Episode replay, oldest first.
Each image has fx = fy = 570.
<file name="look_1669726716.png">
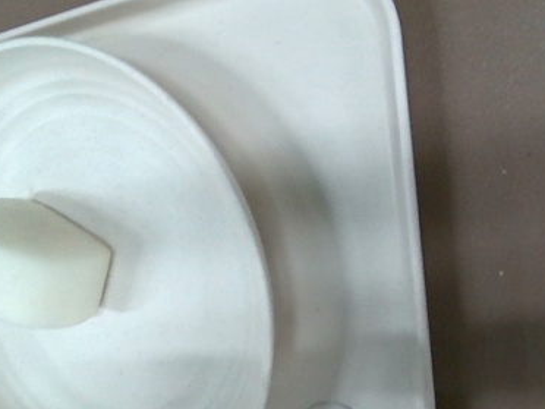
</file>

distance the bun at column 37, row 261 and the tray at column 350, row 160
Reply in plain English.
Between the bun at column 37, row 261 and the tray at column 350, row 160, the distance is 0.120 meters.
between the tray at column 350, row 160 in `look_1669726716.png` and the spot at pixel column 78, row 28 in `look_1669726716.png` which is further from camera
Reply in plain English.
Of the tray at column 350, row 160 in `look_1669726716.png` and the spot at pixel column 78, row 28 in `look_1669726716.png`, the one sitting further away is the spot at pixel column 78, row 28 in `look_1669726716.png`.
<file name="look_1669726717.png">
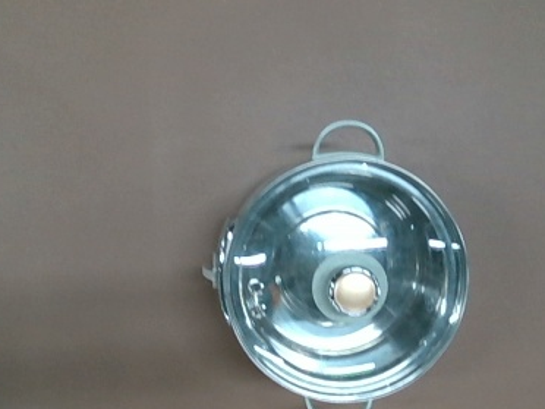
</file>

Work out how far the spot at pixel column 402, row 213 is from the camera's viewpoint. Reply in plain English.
Looking through the camera, the spot at pixel column 402, row 213 is about 0.587 meters away.
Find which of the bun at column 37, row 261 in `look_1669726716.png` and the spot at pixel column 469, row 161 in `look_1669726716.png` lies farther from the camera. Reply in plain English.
Of the two, the bun at column 37, row 261 in `look_1669726716.png` and the spot at pixel column 469, row 161 in `look_1669726716.png`, the farther is the bun at column 37, row 261 in `look_1669726716.png`.
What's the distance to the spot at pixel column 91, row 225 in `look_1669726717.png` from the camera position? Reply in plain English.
Relative to the camera, the spot at pixel column 91, row 225 in `look_1669726717.png` sits at a depth of 0.671 meters.
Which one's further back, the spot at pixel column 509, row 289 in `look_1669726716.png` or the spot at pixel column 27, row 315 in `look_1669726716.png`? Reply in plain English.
Of the spot at pixel column 509, row 289 in `look_1669726716.png` and the spot at pixel column 27, row 315 in `look_1669726716.png`, the one farther from the camera is the spot at pixel column 27, row 315 in `look_1669726716.png`.
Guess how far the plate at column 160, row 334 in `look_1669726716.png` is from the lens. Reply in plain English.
The plate at column 160, row 334 in `look_1669726716.png` has a depth from the camera of 0.235 meters.
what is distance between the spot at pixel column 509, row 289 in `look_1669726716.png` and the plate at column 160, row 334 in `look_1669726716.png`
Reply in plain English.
The spot at pixel column 509, row 289 in `look_1669726716.png` and the plate at column 160, row 334 in `look_1669726716.png` are 0.139 meters apart.
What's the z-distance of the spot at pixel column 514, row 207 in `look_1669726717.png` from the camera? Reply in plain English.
Judging by eye, the spot at pixel column 514, row 207 in `look_1669726717.png` is 0.680 meters from the camera.
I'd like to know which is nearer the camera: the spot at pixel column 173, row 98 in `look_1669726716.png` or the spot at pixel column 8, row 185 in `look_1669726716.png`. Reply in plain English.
In the comparison between the spot at pixel column 173, row 98 in `look_1669726716.png` and the spot at pixel column 8, row 185 in `look_1669726716.png`, the closer to the camera is the spot at pixel column 173, row 98 in `look_1669726716.png`.
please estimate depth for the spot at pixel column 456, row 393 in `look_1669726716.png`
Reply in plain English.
From where the picture was taken, the spot at pixel column 456, row 393 in `look_1669726716.png` is about 0.186 meters away.
